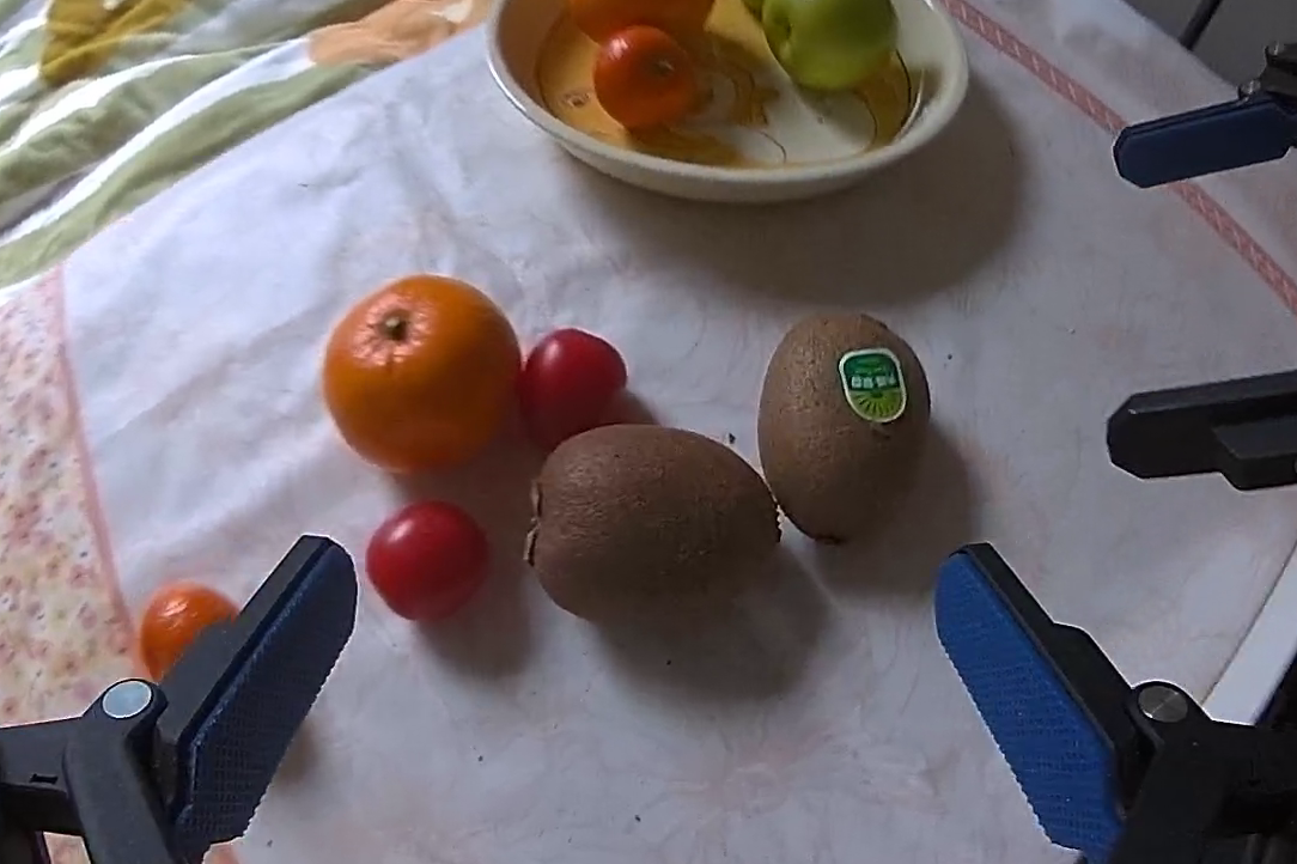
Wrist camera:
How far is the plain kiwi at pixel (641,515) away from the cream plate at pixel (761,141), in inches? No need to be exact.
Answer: about 7 inches
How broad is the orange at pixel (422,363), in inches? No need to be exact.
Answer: about 2 inches
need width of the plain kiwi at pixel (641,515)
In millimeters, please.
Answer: about 60 millimeters
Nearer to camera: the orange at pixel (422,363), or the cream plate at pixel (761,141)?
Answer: the orange
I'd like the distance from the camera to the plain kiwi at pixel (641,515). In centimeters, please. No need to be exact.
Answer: about 17 centimeters
